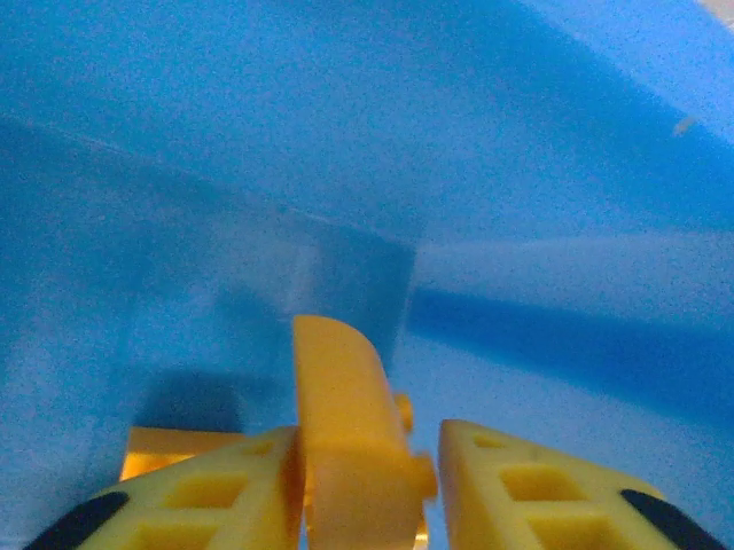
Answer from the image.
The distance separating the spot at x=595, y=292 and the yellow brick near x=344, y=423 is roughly 5.9 cm.
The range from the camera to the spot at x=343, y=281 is 14.6 cm.
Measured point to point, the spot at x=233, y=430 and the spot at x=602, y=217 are 11.4 cm apart.
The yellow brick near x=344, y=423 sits 7.8 cm from the camera.
